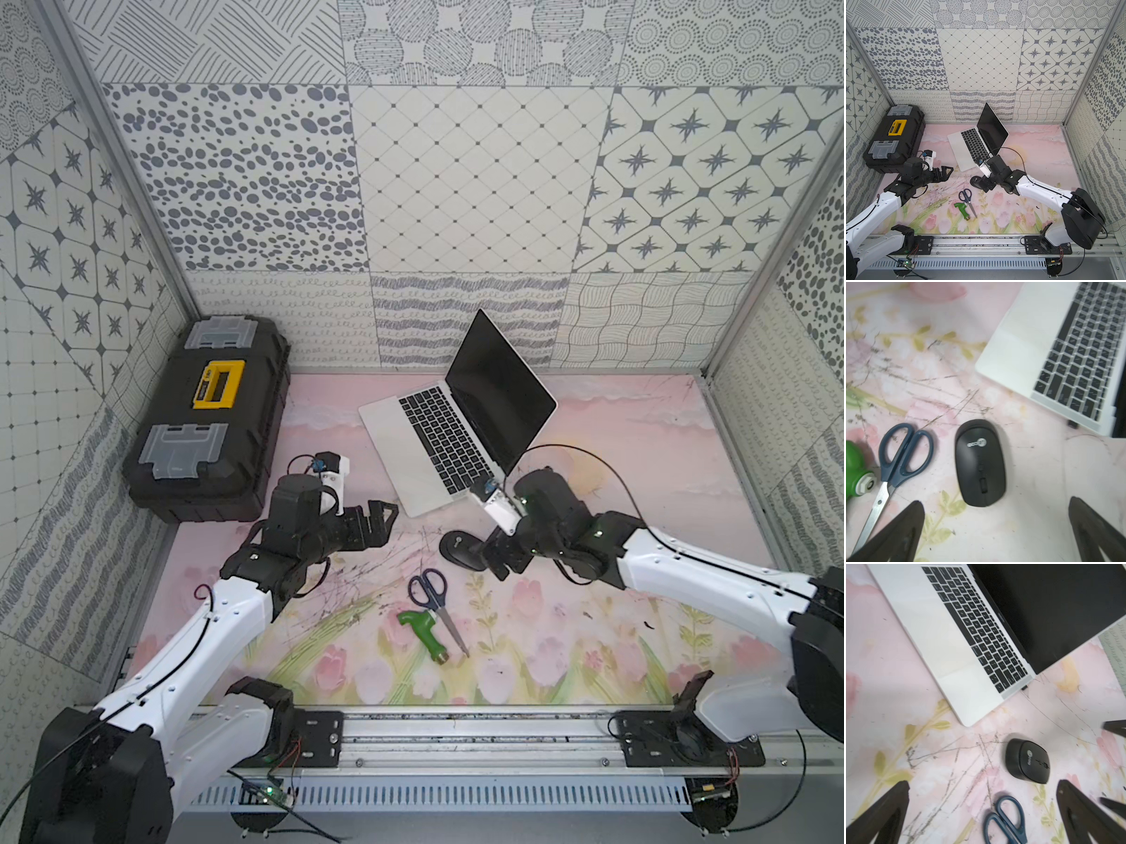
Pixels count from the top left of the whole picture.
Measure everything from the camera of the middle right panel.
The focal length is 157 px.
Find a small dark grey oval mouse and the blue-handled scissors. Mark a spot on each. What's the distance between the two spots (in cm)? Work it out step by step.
Small dark grey oval mouse: at (980, 462), depth: about 18.3 cm
Blue-handled scissors: at (905, 449), depth: about 19.9 cm
Difference in the image plane: about 9.7 cm
Depth difference = 19.9 - 18.3 = 1.6 cm
Straight-line distance = sqrt(difference in the image plane^2 + depth difference^2) = sqrt(9.7^2 + 1.6^2) = 9.8 cm
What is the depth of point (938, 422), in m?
0.221
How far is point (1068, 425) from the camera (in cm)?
23.0
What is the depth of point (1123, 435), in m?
0.206
